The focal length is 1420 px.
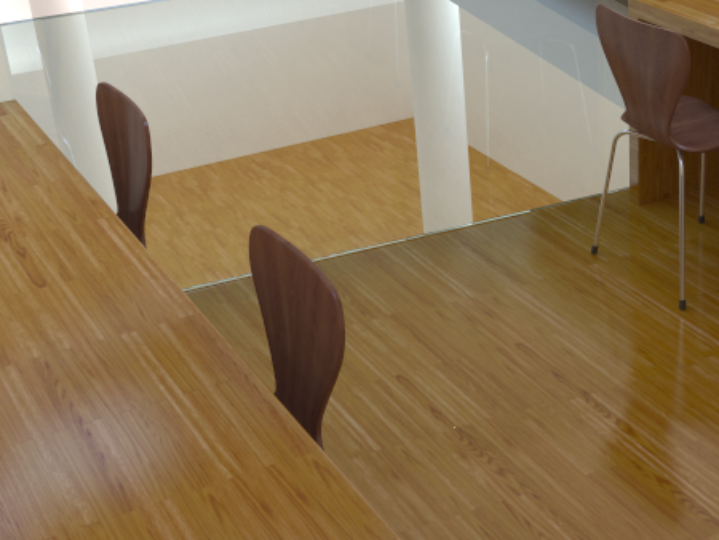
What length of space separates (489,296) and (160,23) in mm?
1057

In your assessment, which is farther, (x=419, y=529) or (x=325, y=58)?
(x=325, y=58)

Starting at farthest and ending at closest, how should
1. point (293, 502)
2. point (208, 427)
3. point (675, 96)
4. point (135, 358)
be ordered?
point (675, 96)
point (135, 358)
point (208, 427)
point (293, 502)

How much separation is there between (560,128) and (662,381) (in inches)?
43.5

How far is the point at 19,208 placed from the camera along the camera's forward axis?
2836 millimetres

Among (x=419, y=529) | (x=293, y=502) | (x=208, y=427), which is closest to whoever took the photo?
(x=293, y=502)

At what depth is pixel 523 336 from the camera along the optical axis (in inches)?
136

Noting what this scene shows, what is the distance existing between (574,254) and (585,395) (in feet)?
2.49

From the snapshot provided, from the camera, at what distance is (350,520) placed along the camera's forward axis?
1.77 metres

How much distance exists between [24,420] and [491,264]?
196 cm

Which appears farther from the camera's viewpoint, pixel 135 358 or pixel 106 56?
pixel 106 56

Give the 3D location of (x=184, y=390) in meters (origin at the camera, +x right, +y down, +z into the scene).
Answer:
(-0.25, 0.18, 2.11)

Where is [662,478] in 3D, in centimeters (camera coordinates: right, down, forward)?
(62, 42, 283)

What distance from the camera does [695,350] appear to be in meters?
3.29

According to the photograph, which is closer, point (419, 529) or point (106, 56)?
point (419, 529)

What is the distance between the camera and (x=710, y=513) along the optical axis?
2.70m

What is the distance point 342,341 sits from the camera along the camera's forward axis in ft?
7.03

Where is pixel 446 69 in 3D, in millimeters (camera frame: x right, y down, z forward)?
(238, -542, 3871)

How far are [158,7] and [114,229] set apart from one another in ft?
3.35

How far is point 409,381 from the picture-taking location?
3.30 metres

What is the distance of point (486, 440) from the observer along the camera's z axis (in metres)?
3.03

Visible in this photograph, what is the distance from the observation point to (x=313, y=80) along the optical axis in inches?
148

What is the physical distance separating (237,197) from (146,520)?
6.73ft
